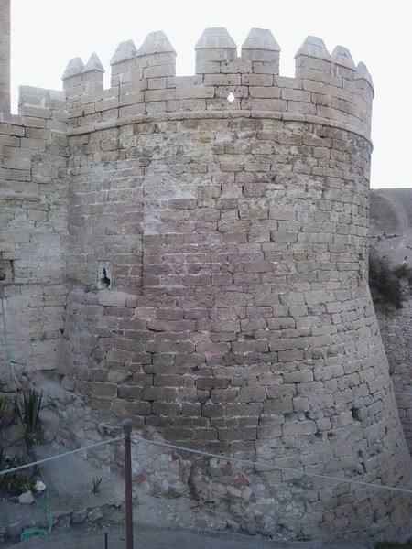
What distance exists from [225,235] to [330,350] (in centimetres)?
179

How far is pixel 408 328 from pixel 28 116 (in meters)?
6.74

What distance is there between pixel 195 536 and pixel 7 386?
288 cm

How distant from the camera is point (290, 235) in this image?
542cm

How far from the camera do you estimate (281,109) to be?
5.35 m

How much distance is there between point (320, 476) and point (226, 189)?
3.11m

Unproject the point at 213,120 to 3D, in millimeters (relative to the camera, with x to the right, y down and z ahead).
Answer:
(84, -1670, 5285)

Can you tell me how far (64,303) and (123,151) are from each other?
6.94 ft

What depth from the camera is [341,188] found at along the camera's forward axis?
5816mm

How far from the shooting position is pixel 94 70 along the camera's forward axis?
5.88 m

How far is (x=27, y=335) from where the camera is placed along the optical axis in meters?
6.15

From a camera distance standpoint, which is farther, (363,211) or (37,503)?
(363,211)

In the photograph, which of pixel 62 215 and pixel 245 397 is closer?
pixel 245 397

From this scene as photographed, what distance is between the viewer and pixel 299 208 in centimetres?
548

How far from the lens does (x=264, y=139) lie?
5336 millimetres

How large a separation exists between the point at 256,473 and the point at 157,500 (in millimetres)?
1101

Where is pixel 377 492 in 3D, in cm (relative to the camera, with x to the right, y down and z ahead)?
(200, 255, 570)

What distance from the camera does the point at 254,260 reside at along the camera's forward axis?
5309 millimetres

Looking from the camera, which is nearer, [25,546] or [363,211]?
[25,546]

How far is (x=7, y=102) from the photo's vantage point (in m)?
6.93

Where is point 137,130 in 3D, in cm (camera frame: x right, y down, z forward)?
(-77, -162, 548)
